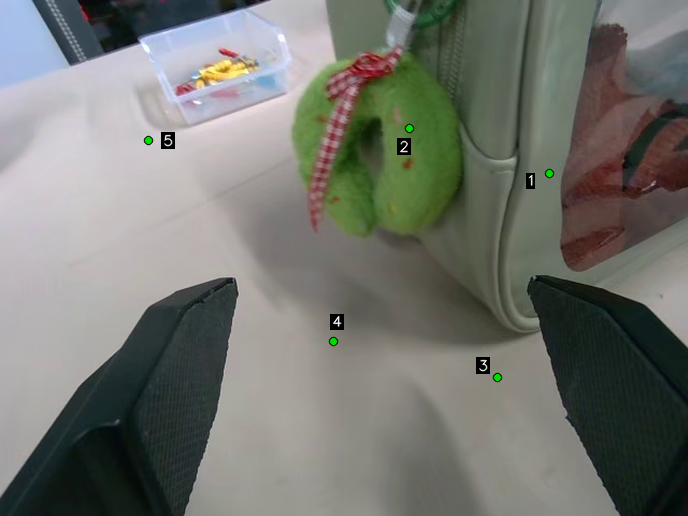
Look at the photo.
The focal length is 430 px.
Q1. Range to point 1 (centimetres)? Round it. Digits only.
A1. 12

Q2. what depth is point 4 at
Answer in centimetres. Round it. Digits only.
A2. 17

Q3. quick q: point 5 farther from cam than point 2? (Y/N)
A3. Y

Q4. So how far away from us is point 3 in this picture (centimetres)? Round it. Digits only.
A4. 14

